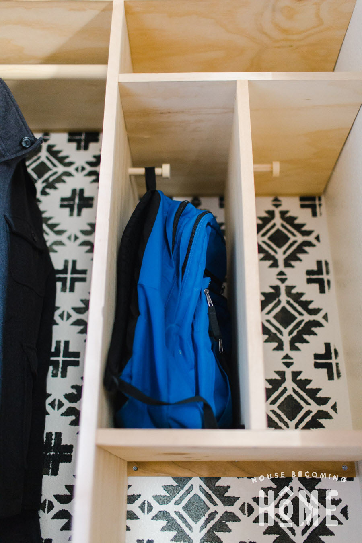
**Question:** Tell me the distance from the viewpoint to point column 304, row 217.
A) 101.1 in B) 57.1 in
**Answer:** B) 57.1 in

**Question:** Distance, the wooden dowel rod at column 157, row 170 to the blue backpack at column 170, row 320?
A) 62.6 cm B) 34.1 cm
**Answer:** B) 34.1 cm

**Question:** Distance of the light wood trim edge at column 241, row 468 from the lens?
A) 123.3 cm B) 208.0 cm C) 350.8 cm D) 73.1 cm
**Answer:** A) 123.3 cm

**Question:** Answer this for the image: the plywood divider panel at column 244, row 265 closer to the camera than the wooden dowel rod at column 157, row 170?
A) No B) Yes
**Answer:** B) Yes

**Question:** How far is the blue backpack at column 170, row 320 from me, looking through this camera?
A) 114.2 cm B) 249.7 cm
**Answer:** A) 114.2 cm

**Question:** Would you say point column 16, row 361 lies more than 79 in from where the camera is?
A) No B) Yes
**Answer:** A) No

